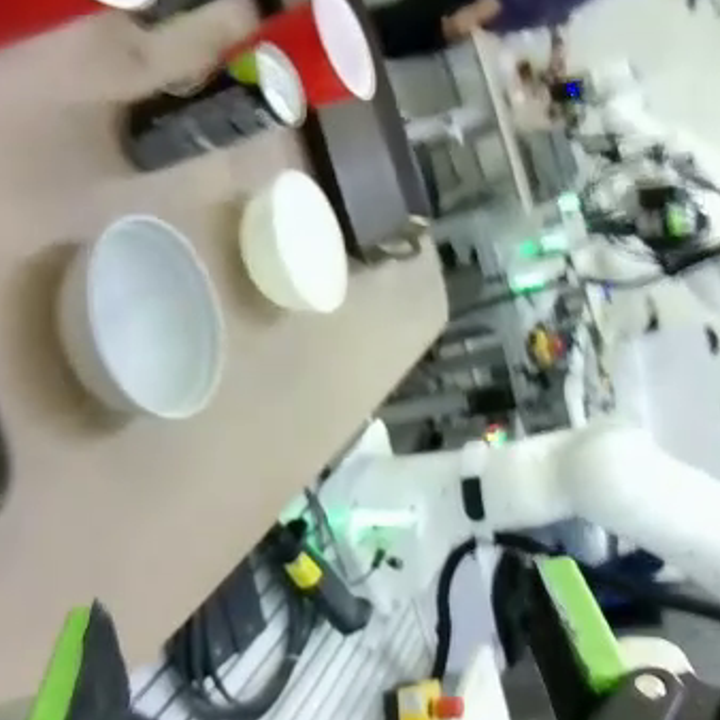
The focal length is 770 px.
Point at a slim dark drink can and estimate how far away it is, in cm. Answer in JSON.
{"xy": [254, 96], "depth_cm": 44.9}
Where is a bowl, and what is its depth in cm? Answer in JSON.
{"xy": [139, 318], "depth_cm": 45.8}
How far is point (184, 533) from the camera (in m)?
0.46
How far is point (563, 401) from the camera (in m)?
2.50
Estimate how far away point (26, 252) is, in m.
0.40
